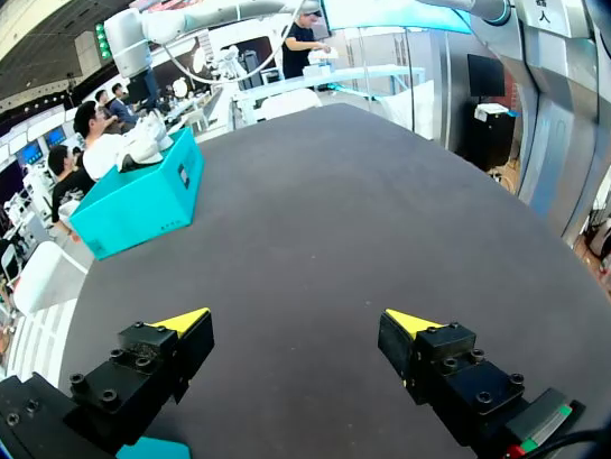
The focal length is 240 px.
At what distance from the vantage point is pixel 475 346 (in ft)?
0.625

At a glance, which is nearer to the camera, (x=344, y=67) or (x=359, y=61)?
(x=359, y=61)

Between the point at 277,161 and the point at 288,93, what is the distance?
1019 mm

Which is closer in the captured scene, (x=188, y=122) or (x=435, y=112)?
(x=435, y=112)

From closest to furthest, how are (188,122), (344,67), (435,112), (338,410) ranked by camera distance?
1. (338,410)
2. (435,112)
3. (188,122)
4. (344,67)

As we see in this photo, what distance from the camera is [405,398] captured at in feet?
0.573

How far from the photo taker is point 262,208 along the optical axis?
0.454 m

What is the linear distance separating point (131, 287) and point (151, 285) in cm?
5.6

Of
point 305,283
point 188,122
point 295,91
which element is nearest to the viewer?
point 305,283

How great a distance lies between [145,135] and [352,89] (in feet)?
16.949

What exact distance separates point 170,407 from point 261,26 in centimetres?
706.0

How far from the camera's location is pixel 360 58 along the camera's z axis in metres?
3.814

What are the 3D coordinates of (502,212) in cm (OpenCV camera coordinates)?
(36.3, -2.8, 32.3)

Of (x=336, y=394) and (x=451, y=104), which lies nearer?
(x=336, y=394)

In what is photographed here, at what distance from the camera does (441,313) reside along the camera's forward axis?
23.4 cm

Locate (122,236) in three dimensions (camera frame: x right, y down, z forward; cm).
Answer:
(-40.8, 1.8, 41.6)

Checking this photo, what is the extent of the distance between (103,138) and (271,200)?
139.9 centimetres

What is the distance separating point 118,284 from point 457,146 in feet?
7.567

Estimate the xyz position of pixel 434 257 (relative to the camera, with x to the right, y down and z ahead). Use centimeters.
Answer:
(18.0, 4.0, 29.6)

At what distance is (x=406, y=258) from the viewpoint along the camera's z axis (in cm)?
30.5

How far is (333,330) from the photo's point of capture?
0.251 metres

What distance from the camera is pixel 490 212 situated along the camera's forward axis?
0.330 meters

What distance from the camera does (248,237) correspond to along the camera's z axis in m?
0.397
